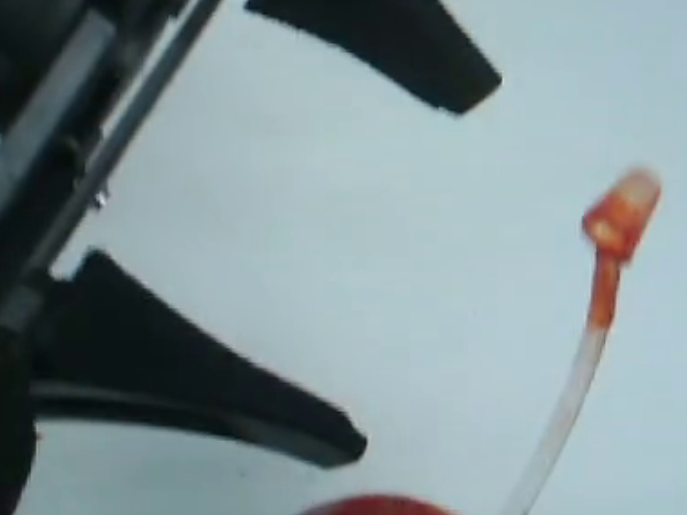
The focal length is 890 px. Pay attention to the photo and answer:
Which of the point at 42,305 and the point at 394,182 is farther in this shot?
the point at 394,182

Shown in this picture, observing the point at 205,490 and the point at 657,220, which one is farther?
the point at 657,220

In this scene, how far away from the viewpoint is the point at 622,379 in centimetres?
39.4

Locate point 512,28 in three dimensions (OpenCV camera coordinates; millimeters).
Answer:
(114, -154, 589)

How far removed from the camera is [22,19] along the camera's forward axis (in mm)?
165

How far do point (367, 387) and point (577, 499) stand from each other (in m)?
0.10

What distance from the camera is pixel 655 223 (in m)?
0.46

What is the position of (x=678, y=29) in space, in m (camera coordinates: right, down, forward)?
(0.227, -0.154, 0.589)

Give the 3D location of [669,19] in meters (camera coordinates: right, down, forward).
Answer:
(0.225, -0.164, 0.600)

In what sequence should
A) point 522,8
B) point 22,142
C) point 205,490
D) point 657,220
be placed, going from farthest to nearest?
1. point 522,8
2. point 657,220
3. point 205,490
4. point 22,142

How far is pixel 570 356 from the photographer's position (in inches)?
15.83

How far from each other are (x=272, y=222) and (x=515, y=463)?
17.0 cm

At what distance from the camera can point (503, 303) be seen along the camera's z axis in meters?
0.42

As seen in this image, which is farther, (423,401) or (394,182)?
(394,182)

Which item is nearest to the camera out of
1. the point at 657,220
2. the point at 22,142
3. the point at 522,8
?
the point at 22,142

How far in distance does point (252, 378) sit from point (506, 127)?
0.36 meters

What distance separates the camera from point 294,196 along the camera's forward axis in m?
0.47

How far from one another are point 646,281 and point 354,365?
15.0 centimetres

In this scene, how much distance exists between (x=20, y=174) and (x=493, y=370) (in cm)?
27.3

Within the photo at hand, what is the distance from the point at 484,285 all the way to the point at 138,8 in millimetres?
287

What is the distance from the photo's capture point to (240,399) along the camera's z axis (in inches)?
7.20

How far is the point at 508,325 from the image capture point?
413 mm

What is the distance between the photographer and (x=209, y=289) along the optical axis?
1.393 feet
